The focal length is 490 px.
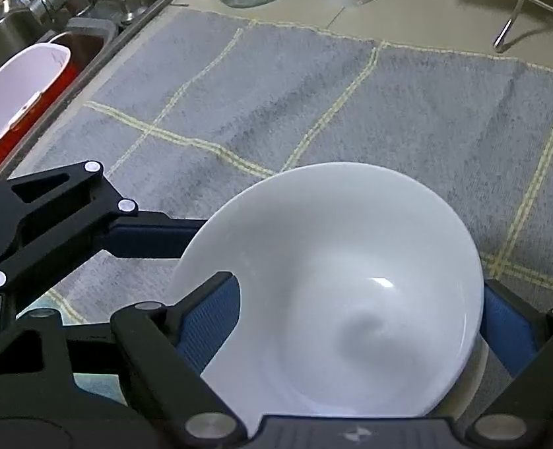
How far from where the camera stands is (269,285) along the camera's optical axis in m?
0.187

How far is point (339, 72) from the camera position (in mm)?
369

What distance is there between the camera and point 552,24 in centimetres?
32.8

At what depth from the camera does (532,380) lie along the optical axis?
66mm

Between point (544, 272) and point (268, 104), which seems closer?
point (544, 272)

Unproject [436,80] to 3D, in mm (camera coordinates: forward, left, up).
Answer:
(331, -114, 104)

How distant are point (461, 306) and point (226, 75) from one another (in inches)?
13.11

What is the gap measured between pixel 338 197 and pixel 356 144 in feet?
0.505

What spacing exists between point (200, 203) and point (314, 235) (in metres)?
0.170

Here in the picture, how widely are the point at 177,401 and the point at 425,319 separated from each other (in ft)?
0.383

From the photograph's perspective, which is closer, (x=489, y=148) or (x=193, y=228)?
(x=193, y=228)

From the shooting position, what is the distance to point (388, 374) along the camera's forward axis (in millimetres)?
166

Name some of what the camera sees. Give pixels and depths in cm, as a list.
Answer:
- grey mat [441,114]: 31.3 cm

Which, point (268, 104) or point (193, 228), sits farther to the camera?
point (268, 104)

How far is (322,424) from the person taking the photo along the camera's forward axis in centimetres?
5.9

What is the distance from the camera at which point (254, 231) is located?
18.4 centimetres

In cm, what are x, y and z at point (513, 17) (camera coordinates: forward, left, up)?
(31.2, -17.4, 15.3)

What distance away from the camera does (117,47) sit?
0.523 metres
